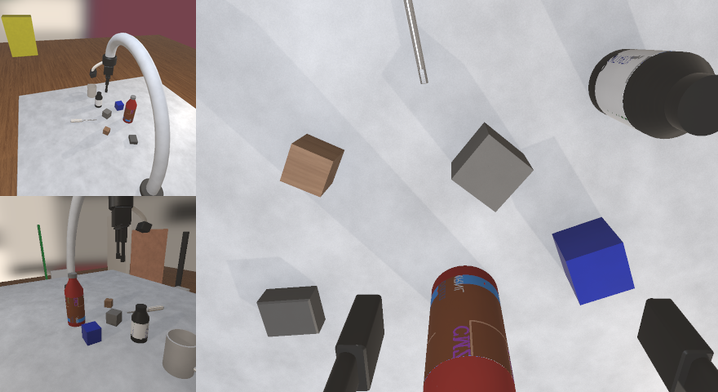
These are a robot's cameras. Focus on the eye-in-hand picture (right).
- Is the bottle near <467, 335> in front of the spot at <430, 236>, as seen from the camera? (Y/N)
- Y
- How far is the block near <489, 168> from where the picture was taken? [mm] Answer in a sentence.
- In camera coordinates, the block near <489, 168> has a depth of 268 millimetres.
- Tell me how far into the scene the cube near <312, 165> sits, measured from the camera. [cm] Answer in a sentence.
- Seen from the camera, the cube near <312, 165> lies at a depth of 27.7 centimetres.
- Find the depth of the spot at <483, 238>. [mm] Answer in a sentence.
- Relative to the camera, the spot at <483, 238> sits at a depth of 337 millimetres.
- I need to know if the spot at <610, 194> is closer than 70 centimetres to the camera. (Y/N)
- Y
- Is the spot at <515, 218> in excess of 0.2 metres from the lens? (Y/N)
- Y
